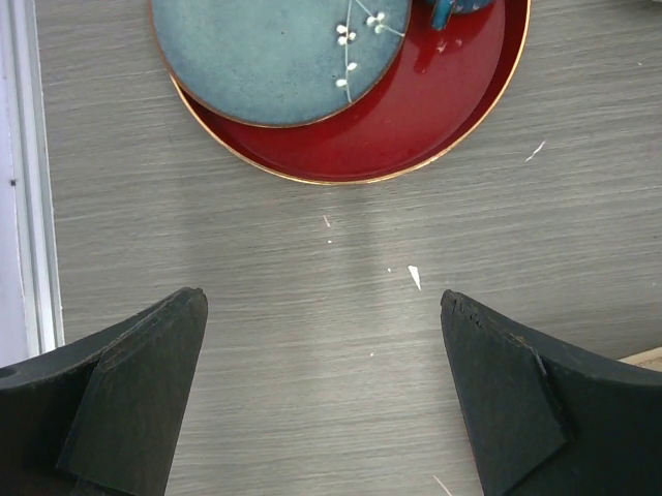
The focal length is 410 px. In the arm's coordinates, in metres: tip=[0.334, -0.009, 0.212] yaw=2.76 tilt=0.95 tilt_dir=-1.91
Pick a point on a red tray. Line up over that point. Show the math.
Red tray: at (451, 74)
Going straight down, the gripper lands at: (339, 288)
Offset right in the picture ≈ 0.097 m
Offset up in the picture ≈ 0.180 m
Picture right, in the arm's axes = (cos(yaw), sin(yaw)) = (cos(2.76), sin(2.76)) = (-0.928, 0.372)
Picture up, in the arm's axes = (-sin(yaw), cos(yaw)) = (-0.372, -0.928)
Move = offset right × picture right + offset up × picture up = 0.097 × (-0.928, 0.372) + 0.180 × (-0.372, -0.928) = (-0.157, -0.131) m
Target = tip + move = (0.334, -0.009) + (-0.157, -0.131) = (0.177, -0.140) m
Length of the move = √((-0.157)² + (-0.131)²) = 0.204 m
Already lined up (within 0.02 m)? 0.204 ≥ 0.02, so no
